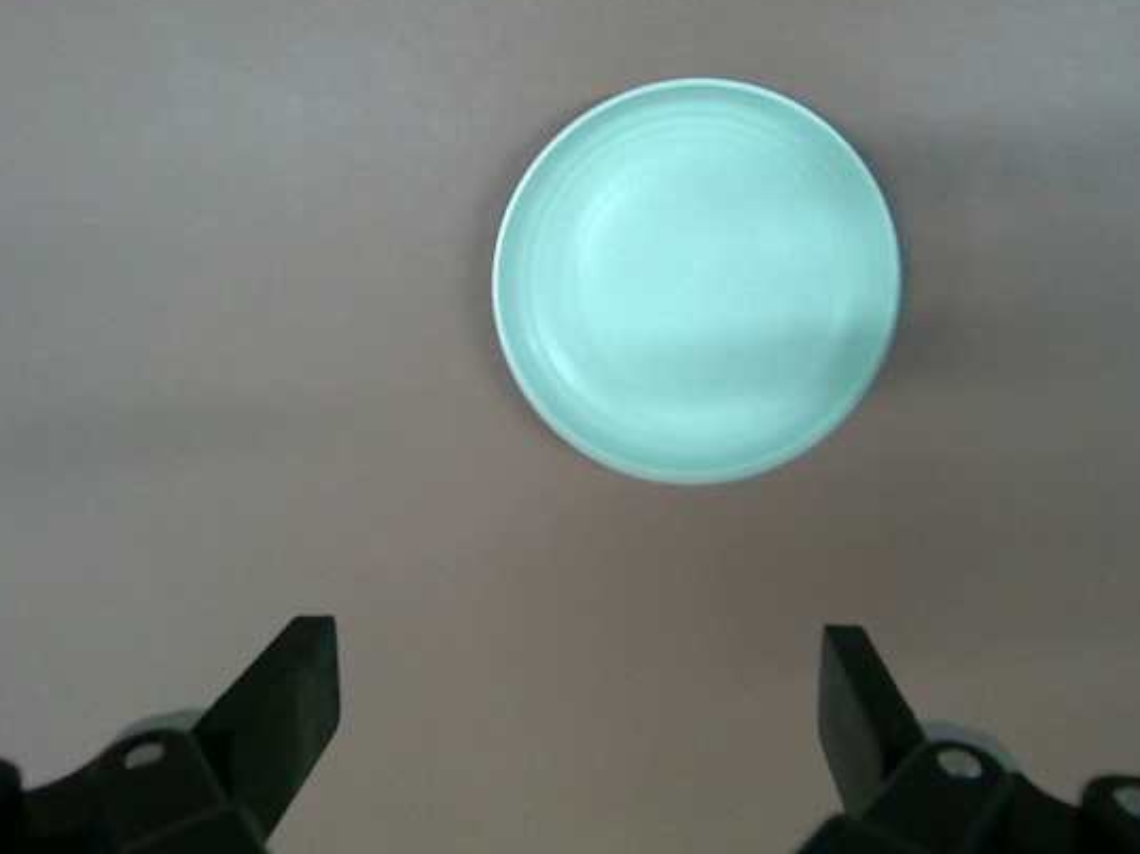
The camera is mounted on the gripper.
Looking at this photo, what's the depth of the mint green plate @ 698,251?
about 0.413 m
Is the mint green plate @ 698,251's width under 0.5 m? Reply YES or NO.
YES
